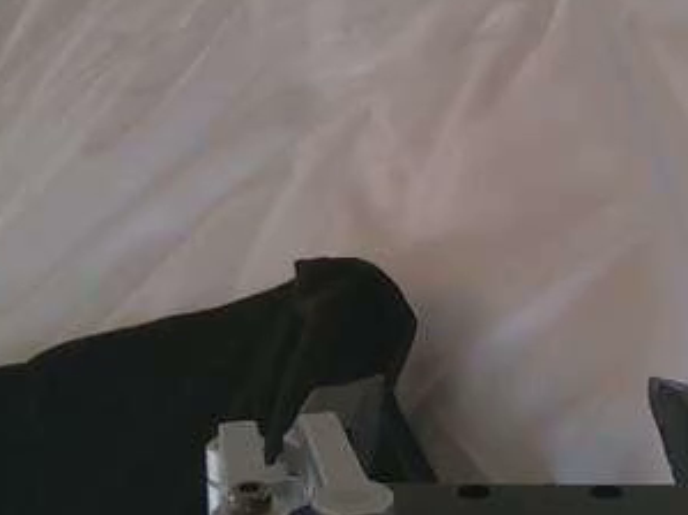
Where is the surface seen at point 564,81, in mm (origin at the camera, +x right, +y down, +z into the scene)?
(91, -73, 361)

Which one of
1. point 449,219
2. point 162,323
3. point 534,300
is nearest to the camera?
point 534,300

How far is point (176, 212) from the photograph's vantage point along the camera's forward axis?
18.64 inches

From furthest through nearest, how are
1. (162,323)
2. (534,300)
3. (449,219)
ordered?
(162,323), (449,219), (534,300)

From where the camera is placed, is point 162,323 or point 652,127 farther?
point 162,323

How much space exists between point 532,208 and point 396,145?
4.14 inches

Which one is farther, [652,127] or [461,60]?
[461,60]

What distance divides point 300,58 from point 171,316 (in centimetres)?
21.5

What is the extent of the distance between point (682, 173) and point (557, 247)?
0.050 metres

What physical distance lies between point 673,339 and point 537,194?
0.089 m

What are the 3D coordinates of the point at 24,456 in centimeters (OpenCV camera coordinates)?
(-11.8, 7.4, 36.3)

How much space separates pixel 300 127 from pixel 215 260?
97mm

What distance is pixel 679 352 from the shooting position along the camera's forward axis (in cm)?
24.7

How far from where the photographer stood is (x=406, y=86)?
0.449 meters

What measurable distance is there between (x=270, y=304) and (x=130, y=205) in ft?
0.536

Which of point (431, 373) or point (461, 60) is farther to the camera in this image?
point (461, 60)

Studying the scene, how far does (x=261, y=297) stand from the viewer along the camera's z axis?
37.8cm

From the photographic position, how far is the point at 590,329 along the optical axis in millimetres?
270

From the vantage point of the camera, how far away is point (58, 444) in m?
0.359

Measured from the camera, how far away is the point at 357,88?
0.480m

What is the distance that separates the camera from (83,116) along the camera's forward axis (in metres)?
0.620

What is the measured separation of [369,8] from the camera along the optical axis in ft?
1.818

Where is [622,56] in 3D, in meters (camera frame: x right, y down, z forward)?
(0.113, -0.082, 0.352)
